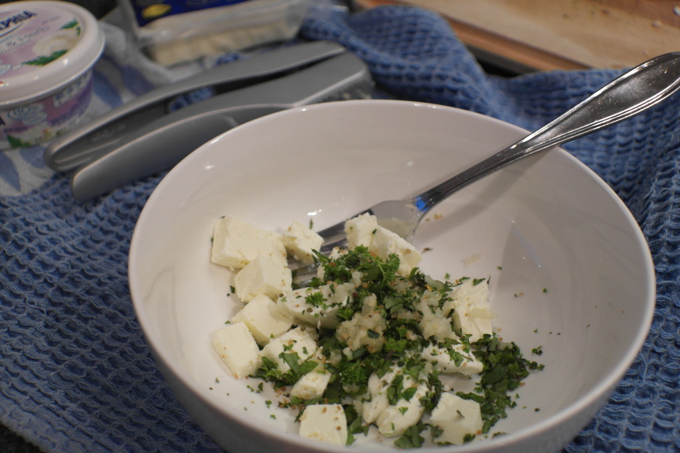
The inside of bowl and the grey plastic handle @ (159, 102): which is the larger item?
the inside of bowl

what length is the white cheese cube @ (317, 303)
2.5 cm

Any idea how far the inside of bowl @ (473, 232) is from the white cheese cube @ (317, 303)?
8.5 cm

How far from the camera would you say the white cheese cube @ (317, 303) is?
28.8 cm

